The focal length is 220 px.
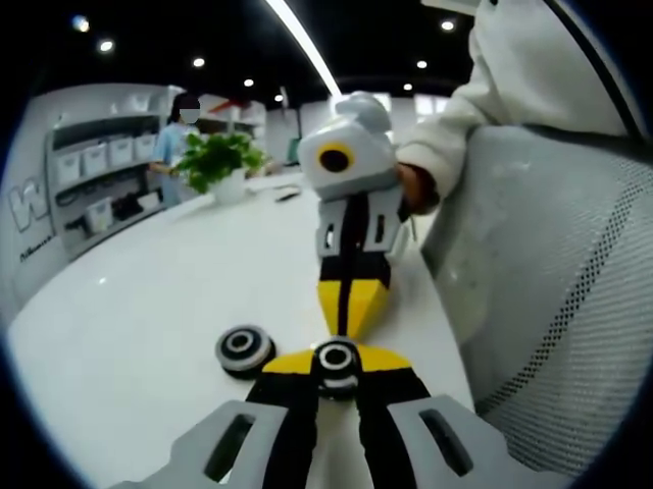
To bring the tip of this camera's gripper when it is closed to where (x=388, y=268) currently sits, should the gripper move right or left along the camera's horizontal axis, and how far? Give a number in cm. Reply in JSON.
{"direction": "right", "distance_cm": 3.9}

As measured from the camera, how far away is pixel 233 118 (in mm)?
2896

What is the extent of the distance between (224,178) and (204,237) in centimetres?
40.4

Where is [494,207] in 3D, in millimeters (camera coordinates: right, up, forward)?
(173, 45, 180)

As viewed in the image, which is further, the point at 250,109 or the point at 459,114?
the point at 250,109

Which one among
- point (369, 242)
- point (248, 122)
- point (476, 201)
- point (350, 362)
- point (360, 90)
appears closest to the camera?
point (350, 362)

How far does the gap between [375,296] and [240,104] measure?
4.65 m

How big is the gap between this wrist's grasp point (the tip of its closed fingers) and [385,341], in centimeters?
5.3

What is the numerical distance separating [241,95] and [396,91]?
3451 millimetres

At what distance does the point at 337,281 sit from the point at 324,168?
0.09m

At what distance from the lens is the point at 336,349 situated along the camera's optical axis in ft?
0.41

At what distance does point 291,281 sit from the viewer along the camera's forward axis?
0.782ft

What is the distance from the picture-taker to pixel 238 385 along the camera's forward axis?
0.12 meters

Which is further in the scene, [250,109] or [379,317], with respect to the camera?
[250,109]

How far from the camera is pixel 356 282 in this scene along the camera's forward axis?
15.1 cm

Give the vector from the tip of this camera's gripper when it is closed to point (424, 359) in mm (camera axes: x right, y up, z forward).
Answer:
(63, -20, 15)

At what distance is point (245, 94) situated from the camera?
11.316 feet

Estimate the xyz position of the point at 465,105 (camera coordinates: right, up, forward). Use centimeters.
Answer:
(19.4, 20.9, 21.6)

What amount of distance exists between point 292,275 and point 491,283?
21.6cm

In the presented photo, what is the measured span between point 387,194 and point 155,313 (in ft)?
0.92

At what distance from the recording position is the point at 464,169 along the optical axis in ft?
0.78

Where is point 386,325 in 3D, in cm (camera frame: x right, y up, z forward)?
(4.5, -6.2, 16.7)

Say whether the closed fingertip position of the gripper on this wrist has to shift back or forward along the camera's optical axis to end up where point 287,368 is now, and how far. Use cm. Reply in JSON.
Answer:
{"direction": "back", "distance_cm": 3.3}

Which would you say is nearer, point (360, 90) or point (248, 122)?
point (248, 122)

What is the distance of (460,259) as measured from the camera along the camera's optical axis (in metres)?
0.22

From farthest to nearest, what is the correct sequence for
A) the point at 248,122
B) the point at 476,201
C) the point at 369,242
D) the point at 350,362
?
the point at 248,122 → the point at 476,201 → the point at 369,242 → the point at 350,362

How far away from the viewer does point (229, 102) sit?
304.1 centimetres
